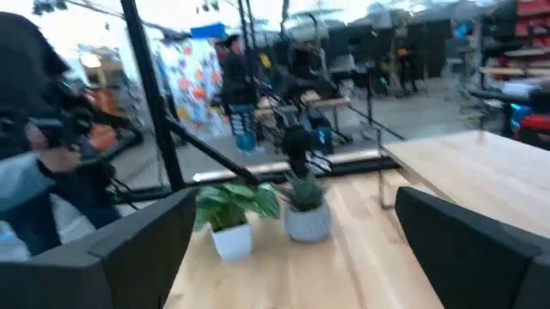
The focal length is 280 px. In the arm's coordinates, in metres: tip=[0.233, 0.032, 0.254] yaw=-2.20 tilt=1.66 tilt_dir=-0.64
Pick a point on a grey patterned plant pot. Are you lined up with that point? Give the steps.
Grey patterned plant pot: at (308, 226)
Where the gripper would land if lowered vertically: below the picture
Gap right in the picture ≈ 0.015 m
Gap up in the picture ≈ 0.353 m
Picture right, in the arm's axes = (cos(yaw), sin(yaw)) = (cos(-2.20), sin(-2.20)) = (-0.589, -0.808)
Picture up, in the arm's axes = (-sin(yaw), cos(yaw)) = (0.808, -0.589)
Move = gap right × picture right + gap up × picture up = 0.015 × (-0.589, -0.808) + 0.353 × (0.808, -0.589) = (0.276, -0.220) m
Target = tip + move = (0.233, 0.032) + (0.276, -0.220) = (0.509, -0.188) m
Distance to move = √(0.276² + (-0.220)²) = 0.353 m
Lined up (within 0.02 m)? 0.353 ≥ 0.02, so no
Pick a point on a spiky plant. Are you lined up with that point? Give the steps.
Spiky plant: at (304, 196)
Where the gripper would land if lowered vertically: below the picture
Gap right in the picture ≈ 0.019 m
Gap up in the picture ≈ 0.391 m
Picture right, in the arm's axes = (cos(yaw), sin(yaw)) = (cos(-2.20), sin(-2.20)) = (-0.589, -0.808)
Picture up, in the arm's axes = (-sin(yaw), cos(yaw)) = (0.808, -0.589)
Move = gap right × picture right + gap up × picture up = 0.019 × (-0.589, -0.808) + 0.391 × (0.808, -0.589) = (0.305, -0.246) m
Target = tip + move = (0.233, 0.032) + (0.305, -0.246) = (0.538, -0.214) m
Distance to move = √(0.305² + (-0.246)²) = 0.392 m
Lined up (within 0.02 m)? 0.392 ≥ 0.02, so no
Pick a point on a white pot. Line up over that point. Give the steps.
White pot: at (232, 239)
Where the gripper would land if lowered vertically: below the picture
Gap right in the picture ≈ -0.121 m
Gap up in the picture ≈ 0.335 m
Picture right, in the arm's axes = (cos(yaw), sin(yaw)) = (cos(-2.20), sin(-2.20)) = (-0.589, -0.808)
Picture up, in the arm's axes = (-sin(yaw), cos(yaw)) = (0.808, -0.589)
Move = gap right × picture right + gap up × picture up = -0.121 × (-0.589, -0.808) + 0.335 × (0.808, -0.589) = (0.342, -0.100) m
Target = tip + move = (0.233, 0.032) + (0.342, -0.100) = (0.575, -0.068) m
Distance to move = √(0.342² + (-0.100)²) = 0.356 m
Already lined up (within 0.02 m)? 0.356 ≥ 0.02, so no
